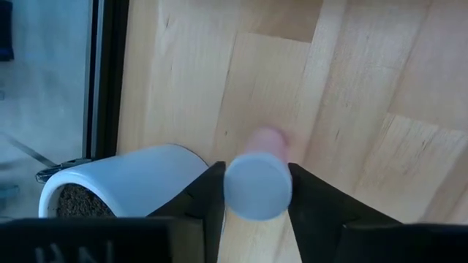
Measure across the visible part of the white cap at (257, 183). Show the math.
Actual size ≈ 2.6 cm
Edge pixels: (257, 152), (257, 220)
Size in the image = 220 - 152 = 68 px
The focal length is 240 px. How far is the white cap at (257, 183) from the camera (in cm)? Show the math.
Distance = focal length · actual size / size in the image = 240 · 2.6 / 68 = 9.2 cm
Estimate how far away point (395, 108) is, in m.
0.119
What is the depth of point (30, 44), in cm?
150.6
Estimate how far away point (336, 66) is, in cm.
12.8
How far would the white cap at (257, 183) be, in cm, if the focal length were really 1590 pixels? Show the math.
Distance = focal length · actual size / size in the image = 1590 · 2.6 / 68 = 60.8 cm
